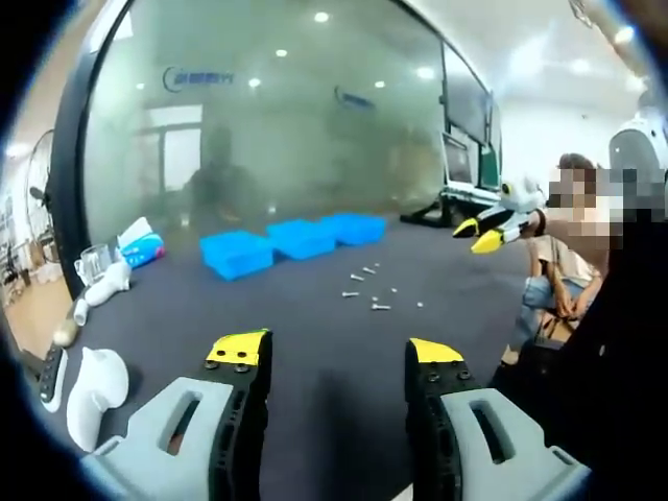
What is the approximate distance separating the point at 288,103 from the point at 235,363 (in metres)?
0.789

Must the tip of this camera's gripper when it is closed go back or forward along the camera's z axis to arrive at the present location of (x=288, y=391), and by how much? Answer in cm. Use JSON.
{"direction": "forward", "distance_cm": 4.7}

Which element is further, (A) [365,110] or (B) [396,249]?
(A) [365,110]

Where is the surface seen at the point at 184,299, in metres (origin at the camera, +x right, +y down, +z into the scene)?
(-0.288, 0.098, 0.327)

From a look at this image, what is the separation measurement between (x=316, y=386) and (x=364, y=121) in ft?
3.119

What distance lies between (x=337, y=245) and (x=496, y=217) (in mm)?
409

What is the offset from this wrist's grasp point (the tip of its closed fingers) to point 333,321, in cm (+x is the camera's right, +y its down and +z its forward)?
(-0.7, 5.1, 15.9)

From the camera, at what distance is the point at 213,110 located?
49.7 cm

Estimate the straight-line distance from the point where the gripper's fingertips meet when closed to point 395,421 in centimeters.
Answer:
10.6

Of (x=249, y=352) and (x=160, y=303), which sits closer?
(x=249, y=352)

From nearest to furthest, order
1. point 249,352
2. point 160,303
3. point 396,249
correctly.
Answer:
point 249,352 → point 160,303 → point 396,249

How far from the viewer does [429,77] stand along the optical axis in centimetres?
103.3

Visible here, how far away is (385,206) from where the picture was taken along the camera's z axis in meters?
1.030

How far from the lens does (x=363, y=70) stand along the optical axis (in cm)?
76.5

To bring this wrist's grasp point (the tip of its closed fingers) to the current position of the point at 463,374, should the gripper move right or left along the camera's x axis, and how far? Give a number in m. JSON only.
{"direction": "right", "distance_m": 0.051}

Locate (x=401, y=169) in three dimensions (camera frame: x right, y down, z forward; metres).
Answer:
(0.307, -0.385, 1.042)

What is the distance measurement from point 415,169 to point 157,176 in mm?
1170

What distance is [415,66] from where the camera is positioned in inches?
37.04

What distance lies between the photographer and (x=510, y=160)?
1784 millimetres

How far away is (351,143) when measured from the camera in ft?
2.728

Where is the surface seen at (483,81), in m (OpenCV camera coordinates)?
(0.883, -1.011, 0.857)

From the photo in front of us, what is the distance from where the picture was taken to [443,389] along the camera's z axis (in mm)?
60

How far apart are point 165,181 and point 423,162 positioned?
121.9 centimetres

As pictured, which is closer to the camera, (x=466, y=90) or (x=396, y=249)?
(x=396, y=249)

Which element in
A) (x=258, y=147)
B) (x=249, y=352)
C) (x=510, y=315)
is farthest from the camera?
(x=258, y=147)

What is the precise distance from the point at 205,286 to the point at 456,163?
108.8cm

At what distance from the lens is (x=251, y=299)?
0.342 metres
